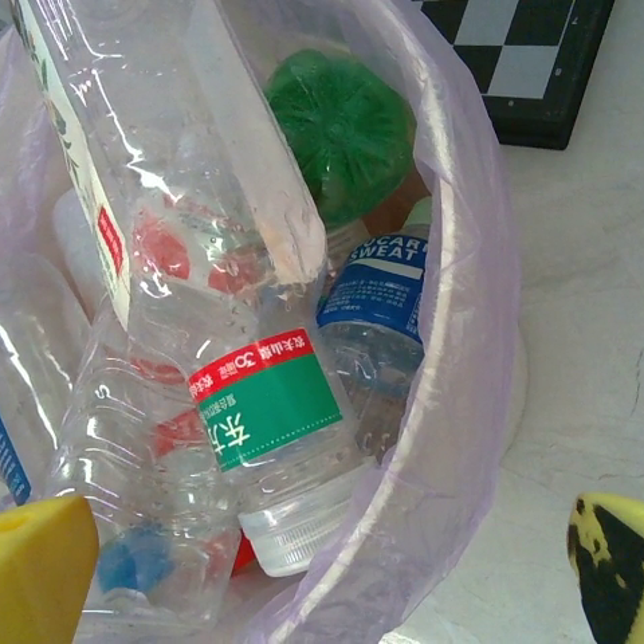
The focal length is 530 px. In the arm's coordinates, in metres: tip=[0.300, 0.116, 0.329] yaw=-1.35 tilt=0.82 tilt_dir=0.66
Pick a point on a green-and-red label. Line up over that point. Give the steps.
Green-and-red label: pixel (255, 403)
Where the gripper would land: (367, 513)
Gap right in the image ≈ -0.032 m
Gap up in the image ≈ 0.026 m
Image right, in the arm's axes = (cos(yaw), sin(yaw)) = (cos(-1.35), sin(-1.35)) = (0.219, -0.976)
Image up, in the arm's axes = (-sin(yaw), cos(yaw)) = (0.976, 0.219)
Move = gap right × image right + gap up × image up = -0.032 × (0.219, -0.976) + 0.026 × (0.976, 0.219) = (0.018, 0.037) m
Goal = tip + move = (0.300, 0.116) + (0.018, 0.037) = (0.318, 0.153) m
Distance to move = √(0.018² + 0.037²) = 0.041 m
Lined up already (within 0.02 m)? 0.041 ≥ 0.02, so no
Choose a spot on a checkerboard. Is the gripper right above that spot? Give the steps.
Checkerboard: pixel (523, 54)
Where the gripper would land: (367, 513)
Gap right in the image ≈ 0.040 m
Gap up in the image ≈ 0.302 m
Image right, in the arm's axes = (cos(yaw), sin(yaw)) = (cos(-1.35), sin(-1.35)) = (0.219, -0.976)
Image up, in the arm's axes = (-sin(yaw), cos(yaw)) = (0.976, 0.219)
Move = gap right × image right + gap up × image up = 0.040 × (0.219, -0.976) + 0.302 × (0.976, 0.219) = (0.304, 0.027) m
Goal = tip + move = (0.300, 0.116) + (0.304, 0.027) = (0.604, 0.143) m
Distance to move = √(0.304² + 0.027²) = 0.305 m
Lined up (within 0.02 m)? 0.305 ≥ 0.02, so no
